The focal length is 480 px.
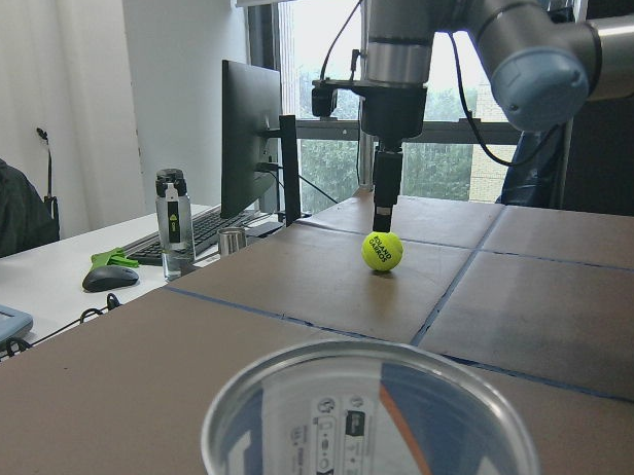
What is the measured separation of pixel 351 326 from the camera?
609 mm

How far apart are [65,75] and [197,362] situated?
224.8 centimetres

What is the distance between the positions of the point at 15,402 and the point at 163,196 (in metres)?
0.55

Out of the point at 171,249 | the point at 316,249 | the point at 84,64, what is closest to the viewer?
the point at 316,249

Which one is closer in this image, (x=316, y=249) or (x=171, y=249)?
(x=316, y=249)

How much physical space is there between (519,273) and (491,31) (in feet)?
1.41

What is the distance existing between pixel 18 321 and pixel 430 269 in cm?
68.7

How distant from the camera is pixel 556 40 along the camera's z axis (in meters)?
0.43

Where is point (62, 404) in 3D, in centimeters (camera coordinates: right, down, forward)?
(-24.6, 16.1, 46.1)

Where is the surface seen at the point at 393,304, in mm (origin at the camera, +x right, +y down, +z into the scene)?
(107, 94, 667)

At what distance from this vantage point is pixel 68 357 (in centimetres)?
54.4

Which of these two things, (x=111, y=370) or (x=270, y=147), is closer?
(x=111, y=370)

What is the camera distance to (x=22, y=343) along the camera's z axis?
0.66 meters

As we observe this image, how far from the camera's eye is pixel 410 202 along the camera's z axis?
1.29 metres

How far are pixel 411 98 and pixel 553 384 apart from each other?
33.5cm

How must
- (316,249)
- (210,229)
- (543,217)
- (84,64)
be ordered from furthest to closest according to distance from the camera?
(84,64), (210,229), (543,217), (316,249)

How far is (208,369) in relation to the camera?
1.695 ft

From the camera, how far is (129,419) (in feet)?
1.44

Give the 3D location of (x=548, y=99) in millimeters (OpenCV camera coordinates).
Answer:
(208, -124, 429)

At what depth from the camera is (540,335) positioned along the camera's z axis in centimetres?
57.6

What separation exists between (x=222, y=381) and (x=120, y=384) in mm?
105

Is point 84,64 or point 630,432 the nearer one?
point 630,432

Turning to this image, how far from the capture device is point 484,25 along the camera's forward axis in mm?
472
